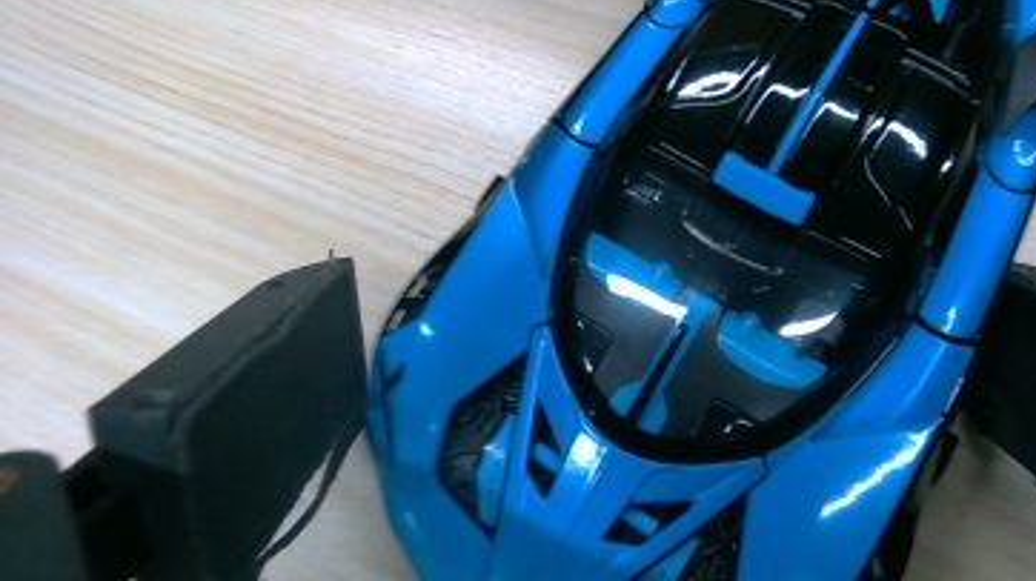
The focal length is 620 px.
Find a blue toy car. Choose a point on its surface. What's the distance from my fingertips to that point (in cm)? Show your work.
Where the fingertips would meet: pixel (654, 273), depth: about 11.2 cm
Blue toy car: pixel (676, 350), depth: about 7.7 cm
Ahead = object depth - fingertip depth = 7.7 - 11.2 = -3.5 cm
Right of the fingertips: about 0.0 cm
Down from the fingertips: about 0.8 cm
Straight-line distance = sqrt(ahead^2 + right^2 + down^2) = sqrt((-3.5)^2 + 0.0^2 + 0.8^2) = 3.6 cm
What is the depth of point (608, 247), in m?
0.081
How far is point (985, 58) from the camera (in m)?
0.076
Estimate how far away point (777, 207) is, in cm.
7.9
